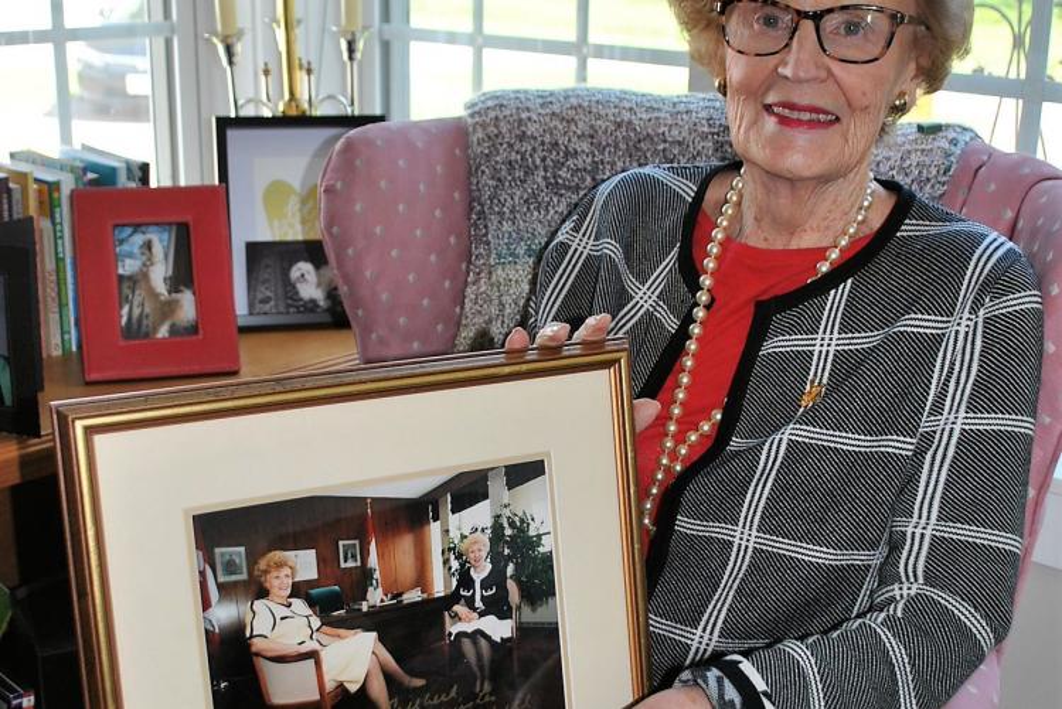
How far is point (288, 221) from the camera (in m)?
1.877
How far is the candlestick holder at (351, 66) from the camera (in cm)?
214.8
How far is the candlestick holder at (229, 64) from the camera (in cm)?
212.1
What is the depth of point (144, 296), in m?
1.555
